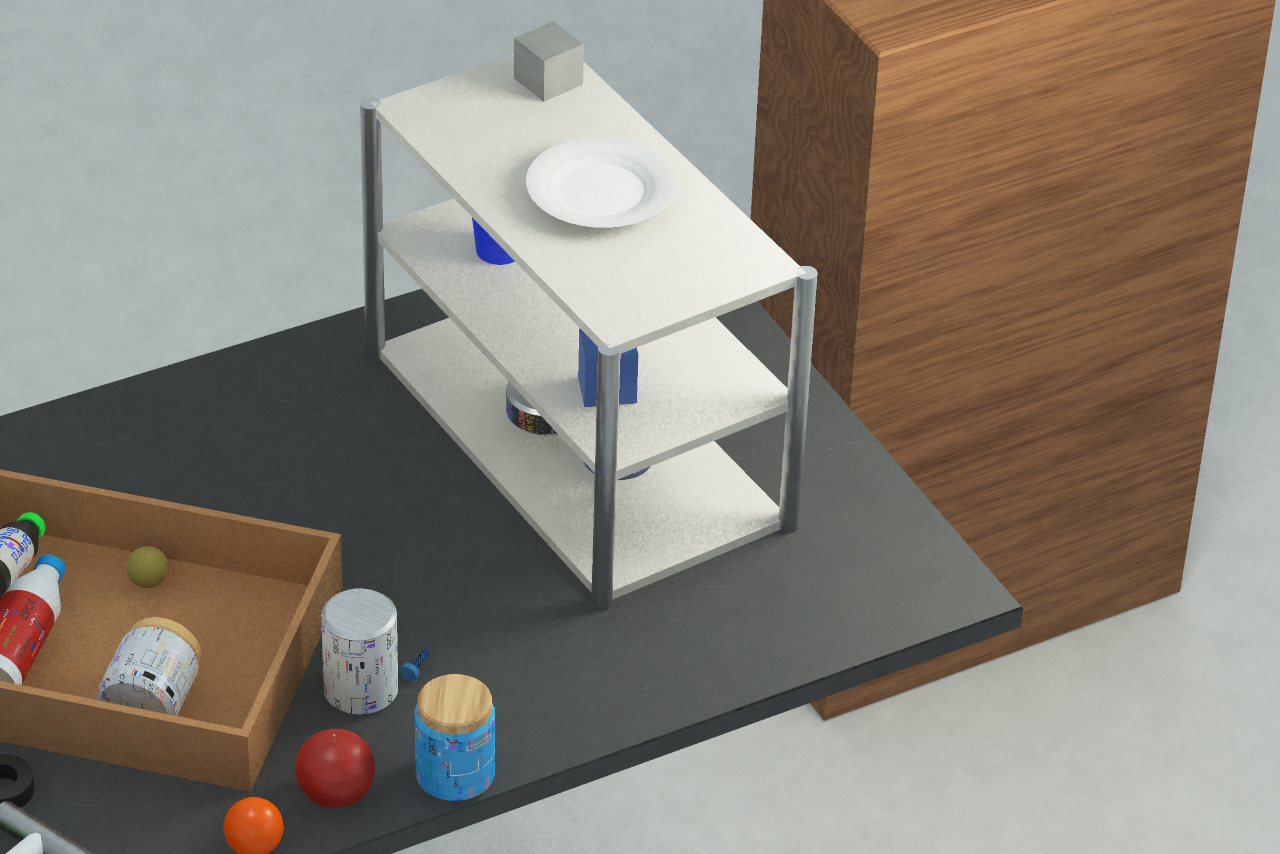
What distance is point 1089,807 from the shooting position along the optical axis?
4.937 meters

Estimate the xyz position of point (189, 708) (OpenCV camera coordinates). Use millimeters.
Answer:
(-446, 279, 3866)

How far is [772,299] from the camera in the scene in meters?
4.799

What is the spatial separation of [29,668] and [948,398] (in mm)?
1361

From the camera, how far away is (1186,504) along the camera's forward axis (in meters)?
5.130

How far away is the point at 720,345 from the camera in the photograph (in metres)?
4.046

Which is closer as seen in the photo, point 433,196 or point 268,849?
point 268,849

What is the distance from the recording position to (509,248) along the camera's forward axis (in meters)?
3.899

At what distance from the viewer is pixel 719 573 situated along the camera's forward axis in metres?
4.041

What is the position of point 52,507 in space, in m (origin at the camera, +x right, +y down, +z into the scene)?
(-0.606, 0.083, 4.024)

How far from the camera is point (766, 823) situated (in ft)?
16.077

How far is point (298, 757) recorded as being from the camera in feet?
12.309

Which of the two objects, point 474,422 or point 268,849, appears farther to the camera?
point 474,422

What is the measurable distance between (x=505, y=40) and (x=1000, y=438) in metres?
1.598

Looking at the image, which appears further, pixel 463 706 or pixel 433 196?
pixel 433 196

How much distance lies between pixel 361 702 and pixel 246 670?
0.442ft

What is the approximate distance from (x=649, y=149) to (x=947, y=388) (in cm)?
87.1
